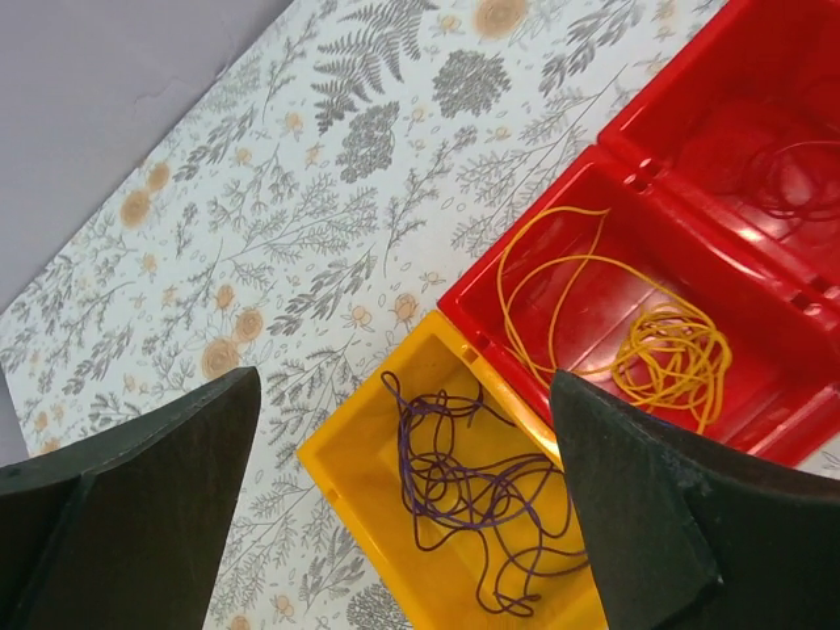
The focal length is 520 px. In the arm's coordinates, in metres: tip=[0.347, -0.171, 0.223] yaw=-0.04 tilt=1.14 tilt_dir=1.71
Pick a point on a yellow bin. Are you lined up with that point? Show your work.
Yellow bin: at (344, 453)
Spot straight below the gripper: (497, 408)
Gap right in the picture ≈ -0.099 m
Gap up in the picture ≈ -0.023 m
Picture right, in the arm's axes = (cos(yaw), sin(yaw)) = (cos(-0.04), sin(-0.04)) = (0.999, -0.040)
Picture up, in the arm's axes = (-sin(yaw), cos(yaw)) = (0.040, 0.999)
Move = gap right · picture right + gap up · picture up = -0.099 · (0.999, -0.040) + (-0.023) · (0.040, 0.999) = (-0.100, -0.019) m
New position = tip + move = (0.347, -0.171) + (-0.100, -0.019) = (0.247, -0.190) m
Length of the move = √((-0.100)² + (-0.019)²) = 0.102 m
Lined up (within 0.02 m)? 0.102 ≥ 0.02, so no
